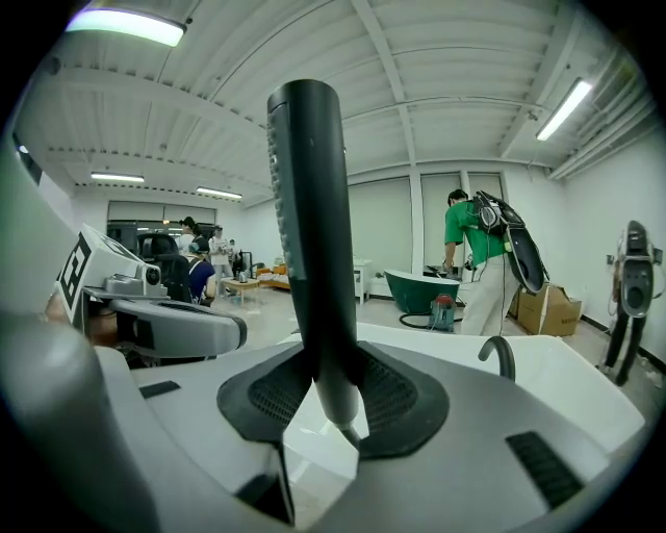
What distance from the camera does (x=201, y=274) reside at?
1104 millimetres

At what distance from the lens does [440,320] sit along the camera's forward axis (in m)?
1.716

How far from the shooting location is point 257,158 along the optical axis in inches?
102.88

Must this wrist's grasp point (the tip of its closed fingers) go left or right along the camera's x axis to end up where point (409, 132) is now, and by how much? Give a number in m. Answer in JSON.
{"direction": "right", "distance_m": 1.083}

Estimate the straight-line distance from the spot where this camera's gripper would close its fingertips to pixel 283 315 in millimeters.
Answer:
2601

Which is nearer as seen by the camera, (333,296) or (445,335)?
(333,296)

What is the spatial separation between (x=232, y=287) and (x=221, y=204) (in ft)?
11.929

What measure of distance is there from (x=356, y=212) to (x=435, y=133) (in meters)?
2.174

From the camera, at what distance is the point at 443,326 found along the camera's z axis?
170.8 centimetres

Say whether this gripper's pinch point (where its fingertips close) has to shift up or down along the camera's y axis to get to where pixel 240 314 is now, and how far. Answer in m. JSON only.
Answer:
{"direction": "down", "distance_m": 0.813}

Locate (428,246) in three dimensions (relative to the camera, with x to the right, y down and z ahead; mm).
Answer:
(1832, -357, 2822)

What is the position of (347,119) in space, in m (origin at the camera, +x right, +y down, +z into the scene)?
(0.151, -1.854, 1.578)

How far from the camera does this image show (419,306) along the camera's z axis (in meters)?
2.306

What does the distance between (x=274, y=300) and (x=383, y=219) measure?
2.875 meters

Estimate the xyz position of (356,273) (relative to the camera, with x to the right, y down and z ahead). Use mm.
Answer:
(395, 167, 2899)

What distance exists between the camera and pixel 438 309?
172.2 cm

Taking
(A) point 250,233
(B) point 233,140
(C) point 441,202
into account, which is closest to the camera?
(B) point 233,140

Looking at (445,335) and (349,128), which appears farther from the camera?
(349,128)

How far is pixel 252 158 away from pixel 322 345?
3.698 metres

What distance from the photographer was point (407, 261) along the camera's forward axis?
304.4cm

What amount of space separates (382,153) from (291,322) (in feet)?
11.212

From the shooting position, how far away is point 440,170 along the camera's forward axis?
242.9cm

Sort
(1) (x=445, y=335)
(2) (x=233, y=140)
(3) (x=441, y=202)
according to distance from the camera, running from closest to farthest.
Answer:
1. (1) (x=445, y=335)
2. (2) (x=233, y=140)
3. (3) (x=441, y=202)

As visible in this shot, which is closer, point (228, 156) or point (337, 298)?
point (337, 298)

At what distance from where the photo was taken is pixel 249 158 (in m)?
2.567

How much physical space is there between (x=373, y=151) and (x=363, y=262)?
7.079 feet

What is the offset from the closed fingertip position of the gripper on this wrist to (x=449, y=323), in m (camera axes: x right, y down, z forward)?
(1.457, 0.699, 1.570)
